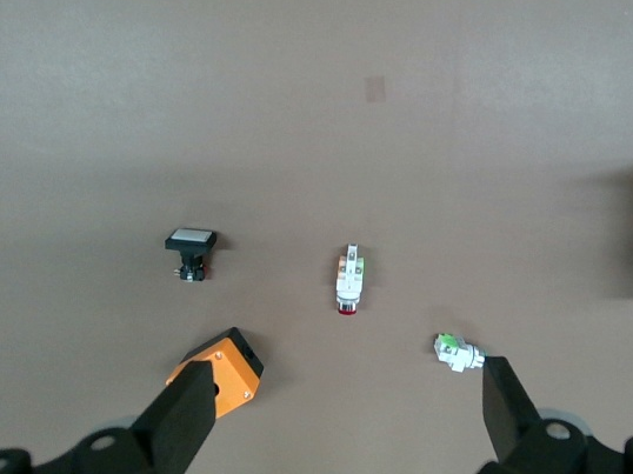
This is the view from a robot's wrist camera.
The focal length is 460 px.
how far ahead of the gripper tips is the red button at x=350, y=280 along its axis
Around 37.0 cm forward.
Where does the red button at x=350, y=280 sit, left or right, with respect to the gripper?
For the red button at x=350, y=280, it's left.
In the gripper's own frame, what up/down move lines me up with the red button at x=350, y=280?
Go 6.9 cm down.
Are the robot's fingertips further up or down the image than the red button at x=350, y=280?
In the image, the robot's fingertips appear further down.
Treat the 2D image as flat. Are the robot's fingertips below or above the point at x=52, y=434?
The robot's fingertips appear above the point at x=52, y=434 in the 2D image.
